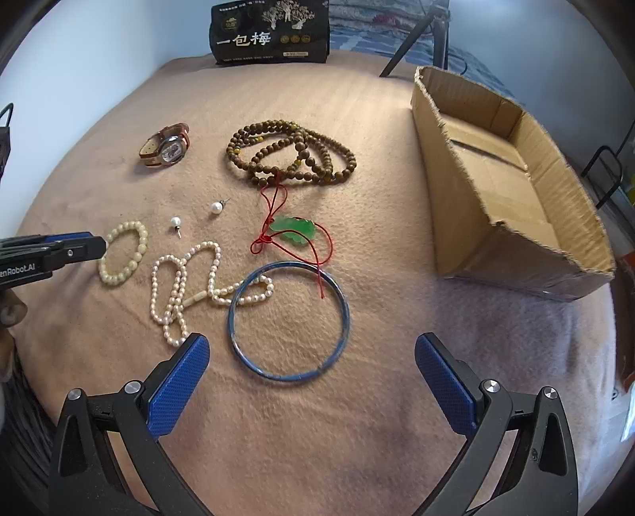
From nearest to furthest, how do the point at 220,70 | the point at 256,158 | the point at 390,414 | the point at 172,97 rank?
the point at 390,414, the point at 256,158, the point at 172,97, the point at 220,70

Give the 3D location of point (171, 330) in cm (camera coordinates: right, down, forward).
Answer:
(-8.9, 4.2, 13.3)

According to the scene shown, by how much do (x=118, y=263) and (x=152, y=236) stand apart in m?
0.040

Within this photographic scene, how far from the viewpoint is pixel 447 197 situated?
0.129m

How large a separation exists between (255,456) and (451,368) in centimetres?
11.0

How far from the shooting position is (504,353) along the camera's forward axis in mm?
119

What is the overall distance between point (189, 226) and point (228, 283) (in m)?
0.062

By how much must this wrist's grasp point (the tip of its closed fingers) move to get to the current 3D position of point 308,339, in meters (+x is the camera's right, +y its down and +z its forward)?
(-0.003, 0.006, 0.002)

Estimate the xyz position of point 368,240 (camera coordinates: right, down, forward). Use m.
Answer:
(0.037, -0.016, 0.160)

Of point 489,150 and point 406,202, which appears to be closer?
point 406,202

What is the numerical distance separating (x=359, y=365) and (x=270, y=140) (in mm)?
208

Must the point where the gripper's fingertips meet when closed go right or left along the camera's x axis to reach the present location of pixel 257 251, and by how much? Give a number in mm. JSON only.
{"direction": "left", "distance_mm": 37}

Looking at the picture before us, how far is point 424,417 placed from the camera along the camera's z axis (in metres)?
0.108

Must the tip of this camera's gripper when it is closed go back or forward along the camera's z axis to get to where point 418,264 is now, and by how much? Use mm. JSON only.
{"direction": "forward", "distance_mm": 22}

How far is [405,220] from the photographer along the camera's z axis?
0.167 m

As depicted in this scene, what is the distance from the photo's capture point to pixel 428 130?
0.163 m

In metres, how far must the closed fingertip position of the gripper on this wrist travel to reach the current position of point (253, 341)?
0.036

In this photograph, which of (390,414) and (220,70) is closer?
(390,414)

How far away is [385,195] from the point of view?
0.583 feet

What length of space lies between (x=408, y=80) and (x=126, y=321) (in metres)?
0.504

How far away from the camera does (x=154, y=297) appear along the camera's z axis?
0.467ft

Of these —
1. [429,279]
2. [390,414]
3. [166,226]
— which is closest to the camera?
[390,414]

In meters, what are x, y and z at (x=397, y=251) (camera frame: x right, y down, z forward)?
(0.057, -0.008, 0.156)

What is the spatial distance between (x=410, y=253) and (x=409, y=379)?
0.268 feet

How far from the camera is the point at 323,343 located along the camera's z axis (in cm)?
13.1

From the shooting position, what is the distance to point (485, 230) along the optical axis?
0.091 m

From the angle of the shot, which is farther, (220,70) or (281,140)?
(220,70)
